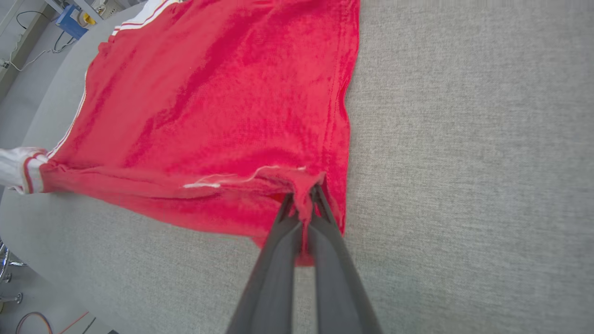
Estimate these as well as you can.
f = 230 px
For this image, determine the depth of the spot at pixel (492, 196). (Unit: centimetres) 12 centimetres
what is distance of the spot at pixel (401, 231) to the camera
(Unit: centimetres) 13 centimetres
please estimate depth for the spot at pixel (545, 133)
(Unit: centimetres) 12 centimetres
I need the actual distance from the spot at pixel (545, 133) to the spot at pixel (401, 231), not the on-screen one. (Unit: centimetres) 9 centimetres
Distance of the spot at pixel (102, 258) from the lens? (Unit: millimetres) 225 millimetres
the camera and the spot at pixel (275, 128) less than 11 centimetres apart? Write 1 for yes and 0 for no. 0
